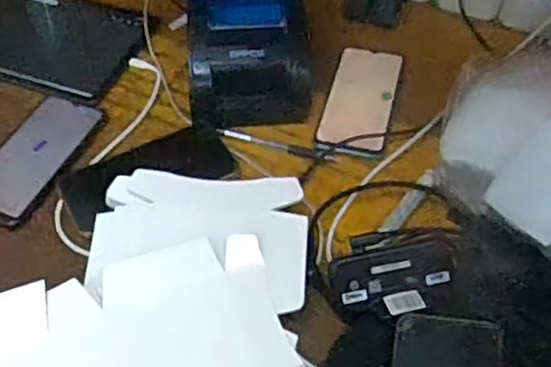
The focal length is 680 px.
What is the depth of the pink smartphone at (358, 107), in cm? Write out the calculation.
Opposite edges: (372, 50), (348, 150)
Real size parallel to the image plane ≈ 11.1 cm
Apparent size = √((372 − 348)² + (150 − 50)²) = 103 px
Distance from the camera = focal length × real size / apparent size = 680 × 11.1 / 103 = 73.3 cm
